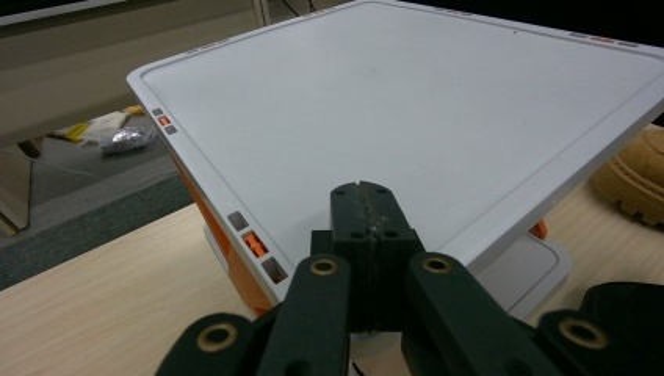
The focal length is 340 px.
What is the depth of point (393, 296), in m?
0.079
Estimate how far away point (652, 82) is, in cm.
16.8
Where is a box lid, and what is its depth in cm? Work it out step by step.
Location: (439, 110)
Edge pixels: (164, 138), (635, 131)
Apparent span = sqrt((635 - 164)**2 + (138 - 131)**2) = 471 px
True span ~ 21.5 cm
Distance = focal length * true span / apparent span = 340 * 21.5 / 471 = 15.5 cm
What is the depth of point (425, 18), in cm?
27.4
